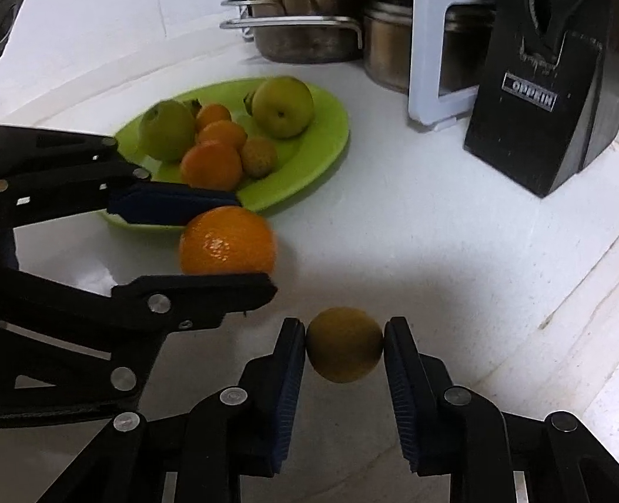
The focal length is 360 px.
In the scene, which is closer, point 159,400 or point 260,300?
point 260,300

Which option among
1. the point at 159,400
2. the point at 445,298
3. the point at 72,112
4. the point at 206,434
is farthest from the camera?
the point at 72,112

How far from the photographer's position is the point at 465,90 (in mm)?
277

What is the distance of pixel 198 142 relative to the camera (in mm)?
250

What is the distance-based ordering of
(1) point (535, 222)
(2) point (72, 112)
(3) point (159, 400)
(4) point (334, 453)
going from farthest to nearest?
(2) point (72, 112)
(1) point (535, 222)
(3) point (159, 400)
(4) point (334, 453)

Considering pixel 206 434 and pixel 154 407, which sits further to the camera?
pixel 154 407

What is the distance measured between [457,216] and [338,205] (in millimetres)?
77

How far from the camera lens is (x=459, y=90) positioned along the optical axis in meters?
0.274

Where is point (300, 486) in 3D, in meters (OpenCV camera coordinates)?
(-0.006, 0.095, 0.125)

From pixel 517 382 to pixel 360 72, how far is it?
0.371 m

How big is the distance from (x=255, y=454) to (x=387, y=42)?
13.96 inches

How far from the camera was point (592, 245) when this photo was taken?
18.5 centimetres

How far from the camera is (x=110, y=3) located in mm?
386

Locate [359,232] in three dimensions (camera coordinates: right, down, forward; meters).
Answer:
(0.030, -0.011, 0.215)

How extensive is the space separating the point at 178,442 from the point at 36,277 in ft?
0.204

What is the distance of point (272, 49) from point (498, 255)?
1.261 ft

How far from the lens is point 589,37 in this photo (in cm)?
13.4

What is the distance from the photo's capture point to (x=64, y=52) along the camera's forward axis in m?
0.396

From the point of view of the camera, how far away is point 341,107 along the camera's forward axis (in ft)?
0.913

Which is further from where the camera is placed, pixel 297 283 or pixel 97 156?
pixel 297 283

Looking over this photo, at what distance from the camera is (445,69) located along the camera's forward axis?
10.19 inches

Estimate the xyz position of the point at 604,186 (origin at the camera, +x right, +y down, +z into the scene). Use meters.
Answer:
(0.241, -0.050, 0.222)
